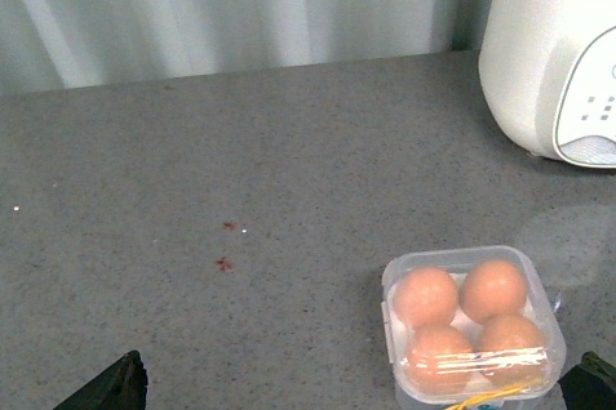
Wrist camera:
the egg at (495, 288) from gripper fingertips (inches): 9.9
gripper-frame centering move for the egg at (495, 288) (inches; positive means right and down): 4.4, 4.3
